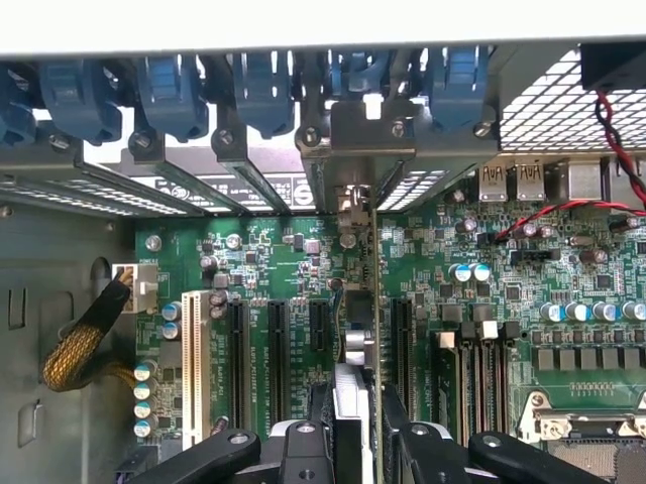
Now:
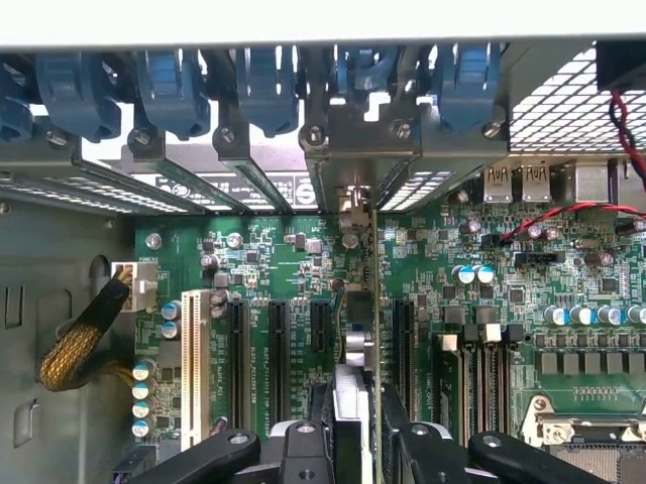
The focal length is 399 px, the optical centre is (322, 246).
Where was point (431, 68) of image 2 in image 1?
[422, 70]
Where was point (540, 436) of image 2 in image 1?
[538, 431]
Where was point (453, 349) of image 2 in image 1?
[451, 346]
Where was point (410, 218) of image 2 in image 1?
[406, 217]
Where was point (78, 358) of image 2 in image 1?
[80, 358]
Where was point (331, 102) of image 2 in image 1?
[326, 104]
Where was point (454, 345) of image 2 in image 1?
[452, 342]
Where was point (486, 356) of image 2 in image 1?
[483, 353]
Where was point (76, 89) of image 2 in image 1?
[78, 94]
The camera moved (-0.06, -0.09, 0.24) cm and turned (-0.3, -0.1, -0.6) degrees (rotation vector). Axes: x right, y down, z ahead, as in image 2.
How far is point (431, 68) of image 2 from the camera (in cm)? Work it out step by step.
Match in image 1: (422, 70)
Lens distortion: small
Corrected for the turn = (422, 70) rotated by (0.3, 0.1, 0.6) degrees = (425, 68)
Parallax in x = 425 - 431 = -6 px, too small to triangulate
Depth ≈ 8.5 cm
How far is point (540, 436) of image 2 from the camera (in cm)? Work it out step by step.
Match in image 1: (538, 431)
Lens distortion: small
Corrected for the turn = (538, 431) rotated by (0.3, 0.1, 0.6) degrees = (536, 431)
Parallax in y = 431 - 436 = -5 px, too small to triangulate
Depth ≈ 19.3 cm
